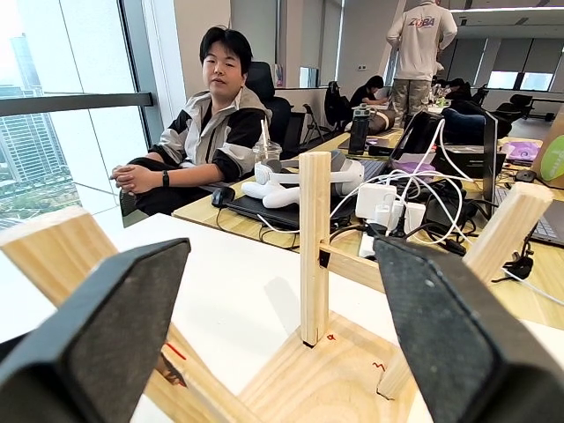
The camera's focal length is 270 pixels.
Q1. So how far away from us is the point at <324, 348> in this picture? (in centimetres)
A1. 31.3 cm

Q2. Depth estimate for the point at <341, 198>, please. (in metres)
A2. 0.716 m

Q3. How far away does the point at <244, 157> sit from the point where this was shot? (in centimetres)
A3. 101.2 cm

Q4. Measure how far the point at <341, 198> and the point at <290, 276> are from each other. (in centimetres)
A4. 33.6 cm

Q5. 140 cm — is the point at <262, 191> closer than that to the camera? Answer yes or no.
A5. yes

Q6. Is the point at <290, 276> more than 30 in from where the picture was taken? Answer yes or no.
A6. no

